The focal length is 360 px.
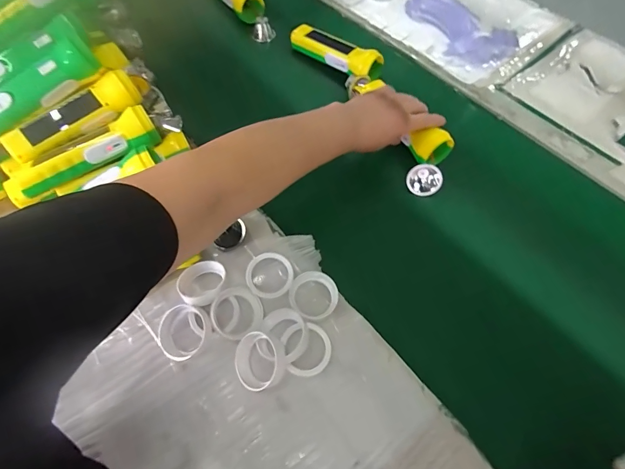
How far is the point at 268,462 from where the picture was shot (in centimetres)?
32.4

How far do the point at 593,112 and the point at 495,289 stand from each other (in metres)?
0.341

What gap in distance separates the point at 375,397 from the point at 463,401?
6.96 inches

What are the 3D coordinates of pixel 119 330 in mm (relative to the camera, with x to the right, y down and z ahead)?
(-206, 103, 374)

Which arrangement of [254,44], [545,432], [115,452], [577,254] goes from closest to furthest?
[115,452]
[545,432]
[577,254]
[254,44]

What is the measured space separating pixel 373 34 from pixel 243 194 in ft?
1.713

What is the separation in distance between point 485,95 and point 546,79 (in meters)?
0.122

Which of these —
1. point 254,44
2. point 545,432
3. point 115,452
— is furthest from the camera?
point 254,44

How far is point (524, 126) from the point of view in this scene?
0.561m

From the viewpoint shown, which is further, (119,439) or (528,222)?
(528,222)

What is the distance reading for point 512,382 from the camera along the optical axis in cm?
45.0

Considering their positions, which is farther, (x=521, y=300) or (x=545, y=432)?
(x=521, y=300)

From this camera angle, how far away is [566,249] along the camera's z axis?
48.4 centimetres

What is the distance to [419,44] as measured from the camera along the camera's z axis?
650 mm

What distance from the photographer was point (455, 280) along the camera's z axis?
52.1cm

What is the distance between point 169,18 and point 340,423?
2.850ft

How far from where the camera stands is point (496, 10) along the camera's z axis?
69.9cm

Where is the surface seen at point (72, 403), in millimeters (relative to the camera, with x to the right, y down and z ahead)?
(-230, 161, 333)

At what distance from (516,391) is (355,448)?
0.237m

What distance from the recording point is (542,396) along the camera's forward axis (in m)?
0.426

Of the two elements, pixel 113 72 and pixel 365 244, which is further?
pixel 365 244

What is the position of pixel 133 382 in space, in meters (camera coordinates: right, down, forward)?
(-0.180, 0.148, 0.350)

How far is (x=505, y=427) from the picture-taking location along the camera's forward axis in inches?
16.74
